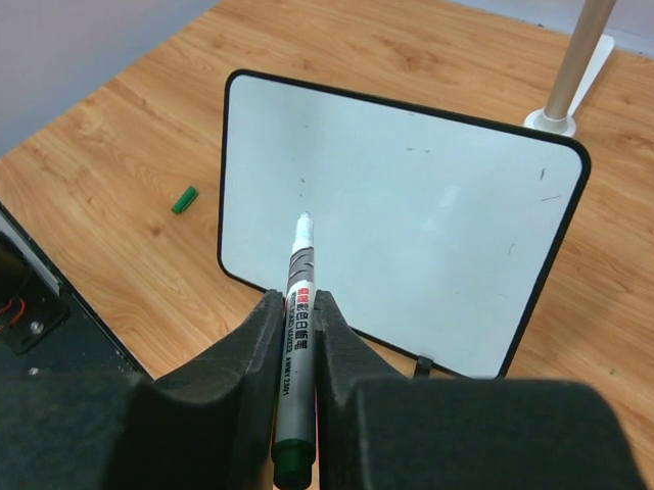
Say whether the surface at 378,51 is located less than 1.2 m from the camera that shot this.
yes
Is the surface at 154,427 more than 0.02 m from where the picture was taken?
yes
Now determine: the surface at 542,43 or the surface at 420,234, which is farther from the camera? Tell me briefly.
Looks like the surface at 542,43.
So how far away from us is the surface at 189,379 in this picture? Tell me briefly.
Depth: 0.074 m.
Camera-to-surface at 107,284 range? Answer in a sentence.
It's 0.519 m away.
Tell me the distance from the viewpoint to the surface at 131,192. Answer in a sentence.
I'd estimate 0.594 m.
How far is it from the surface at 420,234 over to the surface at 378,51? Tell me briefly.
Around 0.439 m.
